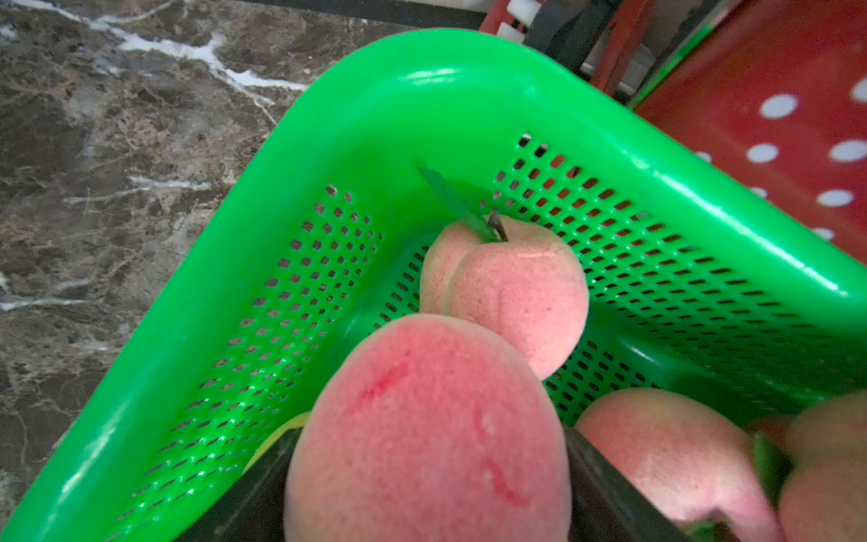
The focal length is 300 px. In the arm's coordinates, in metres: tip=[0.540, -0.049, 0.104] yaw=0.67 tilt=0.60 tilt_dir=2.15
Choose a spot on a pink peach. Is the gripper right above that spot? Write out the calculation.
Pink peach: at (423, 421)
Spot straight below the gripper: (430, 442)
Error right in the picture ≈ -0.004 m
Error up in the picture ≈ 0.016 m
Picture right, in the arm's axes = (cos(yaw), sin(yaw)) = (cos(0.67), sin(0.67)) = (0.784, 0.621)
Picture up, in the arm's axes = (-sin(yaw), cos(yaw)) = (-0.621, 0.784)
Move = error right × picture right + error up × picture up = -0.004 × (0.784, 0.621) + 0.016 × (-0.621, 0.784) = (-0.013, 0.010) m
Target = tip + move = (0.540, -0.049) + (-0.013, 0.010) = (0.527, -0.039) m
Distance to move = √((-0.013)² + 0.010²) = 0.016 m
Lined up (within 0.02 m)? 0.016 < 0.02, so yes
